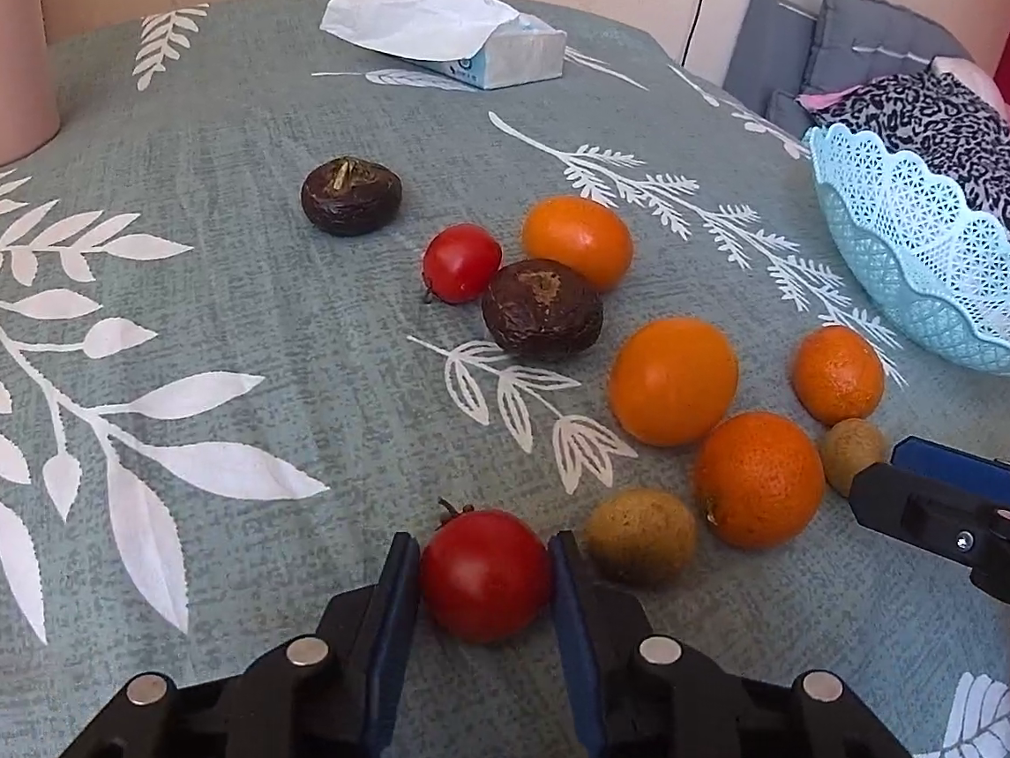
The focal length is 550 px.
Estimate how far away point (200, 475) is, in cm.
13.1
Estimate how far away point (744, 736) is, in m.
0.062
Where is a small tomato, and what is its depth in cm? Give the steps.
Location: (460, 263)
Edges: (434, 299), (483, 228)
Size in pixels = sqrt((483 - 434)^2 + (299 - 228)^2) = 86 px
Real size: about 2.9 cm
Depth = focal length * real size / size in pixels = 550 * 2.9 / 86 = 18.5 cm
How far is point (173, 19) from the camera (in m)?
0.334
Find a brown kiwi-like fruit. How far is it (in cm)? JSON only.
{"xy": [639, 536], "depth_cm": 12.0}
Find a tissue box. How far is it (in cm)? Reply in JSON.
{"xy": [489, 52], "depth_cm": 29.7}
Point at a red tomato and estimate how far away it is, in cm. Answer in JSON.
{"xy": [483, 574], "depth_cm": 10.6}
